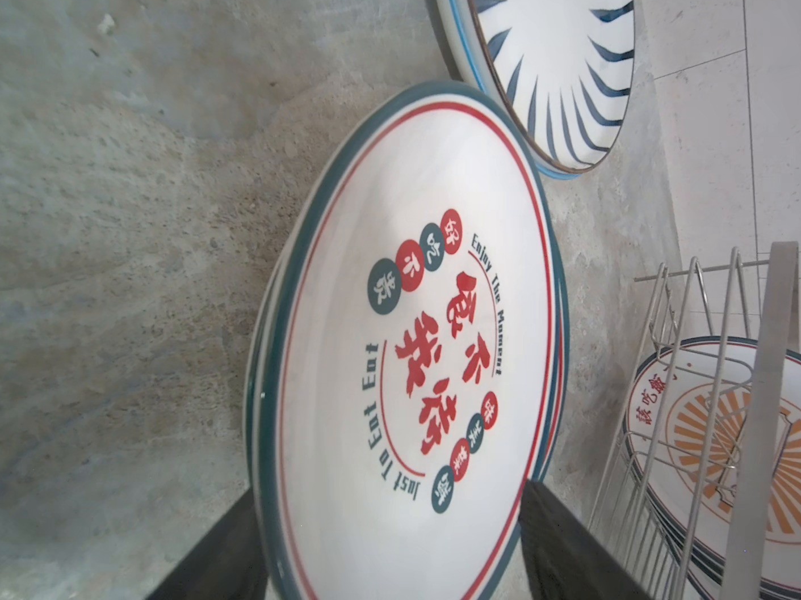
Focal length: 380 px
How much should the claw move across and up or down to aim at the striped plate at pixel (552,37)? Answer in a sentence.
For the TCP to aim directly at the striped plate at pixel (552,37), the required in-plane correction is 9.6 cm right and 10.9 cm up.
How far is it, along the gripper's heading, from the fingertips to the striped plate at pixel (552,37)? Answer in a sentence.
For the fingertips to be even with the striped plate at pixel (552,37), the arm must advance 20.4 cm.
